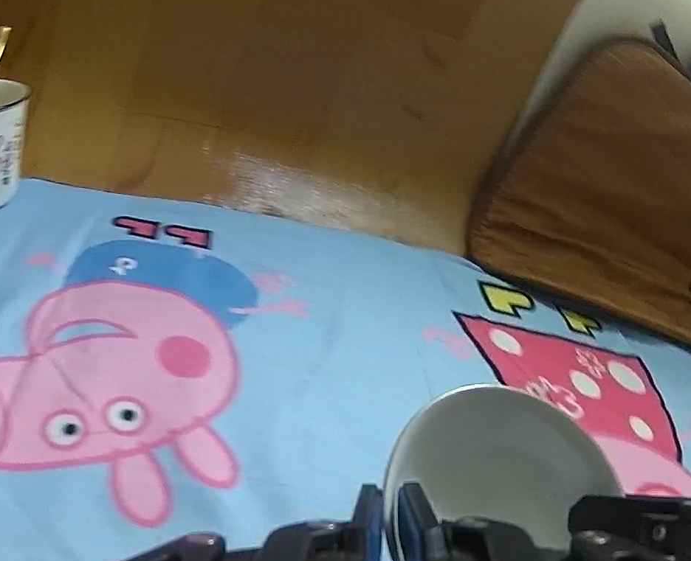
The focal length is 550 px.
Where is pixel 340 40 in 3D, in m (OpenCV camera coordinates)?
(-0.008, -0.213, 0.454)

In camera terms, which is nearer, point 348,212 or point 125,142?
point 125,142

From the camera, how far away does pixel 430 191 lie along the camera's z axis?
55.1cm

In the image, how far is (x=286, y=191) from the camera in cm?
50.2

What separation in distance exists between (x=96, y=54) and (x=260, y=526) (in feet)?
1.357

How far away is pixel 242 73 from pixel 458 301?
276 mm

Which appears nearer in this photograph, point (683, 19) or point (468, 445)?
point (468, 445)

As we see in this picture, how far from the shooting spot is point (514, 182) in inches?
21.30

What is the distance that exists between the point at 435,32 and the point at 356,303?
0.259 metres

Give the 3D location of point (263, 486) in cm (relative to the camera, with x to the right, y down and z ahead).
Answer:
(-4.0, 9.7, 24.8)

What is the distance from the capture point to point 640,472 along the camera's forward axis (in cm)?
33.5

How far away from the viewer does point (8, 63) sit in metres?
0.407

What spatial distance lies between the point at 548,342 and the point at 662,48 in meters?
0.336

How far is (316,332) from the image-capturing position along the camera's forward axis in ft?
1.170

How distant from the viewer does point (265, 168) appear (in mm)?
501

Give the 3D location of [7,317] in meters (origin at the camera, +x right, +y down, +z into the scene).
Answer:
(-0.200, 0.013, 0.280)

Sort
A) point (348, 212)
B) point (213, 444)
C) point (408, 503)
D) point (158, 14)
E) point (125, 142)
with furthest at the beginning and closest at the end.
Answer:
point (348, 212), point (125, 142), point (158, 14), point (213, 444), point (408, 503)

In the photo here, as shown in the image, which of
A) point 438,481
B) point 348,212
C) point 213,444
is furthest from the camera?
point 348,212

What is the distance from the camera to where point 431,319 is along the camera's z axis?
0.414 meters

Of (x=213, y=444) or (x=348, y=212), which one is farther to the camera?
(x=348, y=212)

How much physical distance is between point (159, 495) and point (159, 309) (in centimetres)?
13.2

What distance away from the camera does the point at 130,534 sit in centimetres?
20.5

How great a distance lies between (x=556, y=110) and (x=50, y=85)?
1.554 feet
